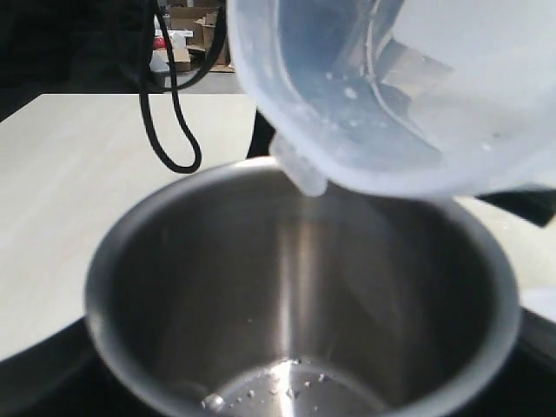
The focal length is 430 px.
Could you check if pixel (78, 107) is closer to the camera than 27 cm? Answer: No.
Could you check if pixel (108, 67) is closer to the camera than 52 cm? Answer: No.
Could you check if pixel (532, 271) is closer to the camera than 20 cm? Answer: No.
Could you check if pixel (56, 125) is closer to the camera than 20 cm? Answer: No.
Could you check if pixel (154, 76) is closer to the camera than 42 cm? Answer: No.
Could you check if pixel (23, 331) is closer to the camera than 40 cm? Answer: Yes.
